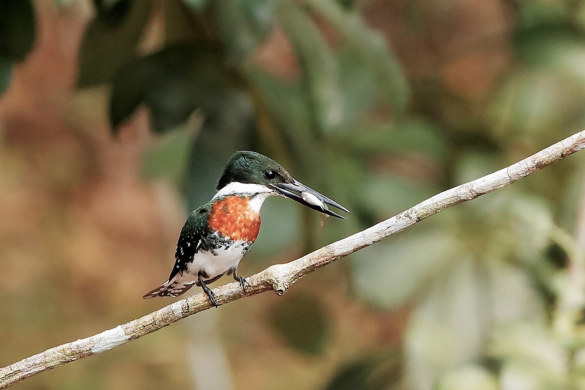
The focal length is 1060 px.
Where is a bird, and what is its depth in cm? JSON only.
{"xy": [232, 222], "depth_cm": 59.3}
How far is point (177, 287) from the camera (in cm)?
59.8
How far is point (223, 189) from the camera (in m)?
0.610
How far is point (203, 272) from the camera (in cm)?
59.8
